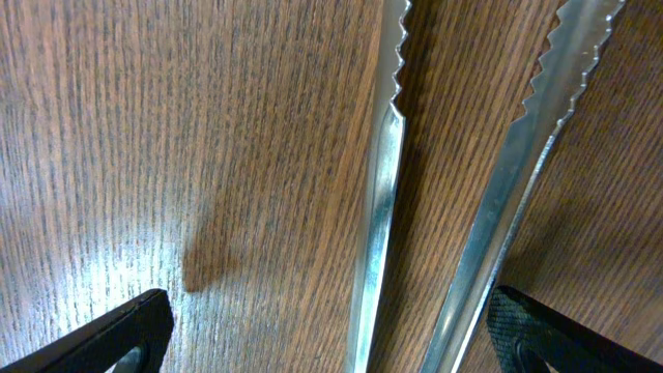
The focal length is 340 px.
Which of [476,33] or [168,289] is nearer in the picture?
[476,33]

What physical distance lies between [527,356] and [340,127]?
7.3cm

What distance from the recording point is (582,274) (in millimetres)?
98

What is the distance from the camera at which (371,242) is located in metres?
0.093

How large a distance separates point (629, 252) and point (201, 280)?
0.125 m

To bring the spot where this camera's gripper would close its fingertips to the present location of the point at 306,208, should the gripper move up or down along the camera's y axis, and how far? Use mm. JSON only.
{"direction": "up", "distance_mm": 28}

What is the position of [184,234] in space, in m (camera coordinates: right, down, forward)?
(-0.042, 0.014, 0.096)

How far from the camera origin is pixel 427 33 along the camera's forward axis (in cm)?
7.7

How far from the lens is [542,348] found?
73 mm

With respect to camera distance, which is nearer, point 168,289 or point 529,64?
point 529,64

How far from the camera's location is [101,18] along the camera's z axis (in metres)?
0.077

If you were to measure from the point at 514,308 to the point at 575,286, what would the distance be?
0.032 m

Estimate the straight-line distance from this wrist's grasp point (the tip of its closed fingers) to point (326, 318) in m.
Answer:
0.013

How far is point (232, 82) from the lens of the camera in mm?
82

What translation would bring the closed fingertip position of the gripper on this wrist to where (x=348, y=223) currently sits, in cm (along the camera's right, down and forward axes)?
(0.6, -2.4, -0.1)

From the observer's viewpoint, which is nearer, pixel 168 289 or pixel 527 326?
pixel 527 326

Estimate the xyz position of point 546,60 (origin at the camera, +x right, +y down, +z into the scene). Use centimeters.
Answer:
(5.0, -3.0, 7.8)

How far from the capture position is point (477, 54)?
0.257 ft

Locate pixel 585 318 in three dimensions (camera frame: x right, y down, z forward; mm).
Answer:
(79, 41, 104)

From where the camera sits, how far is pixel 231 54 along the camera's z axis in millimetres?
79

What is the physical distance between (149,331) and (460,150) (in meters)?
0.092

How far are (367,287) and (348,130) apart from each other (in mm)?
46

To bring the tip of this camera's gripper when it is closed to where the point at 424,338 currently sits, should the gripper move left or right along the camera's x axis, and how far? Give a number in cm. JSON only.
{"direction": "right", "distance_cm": 3.1}

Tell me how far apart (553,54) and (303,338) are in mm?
105

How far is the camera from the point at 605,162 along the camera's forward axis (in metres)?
0.087
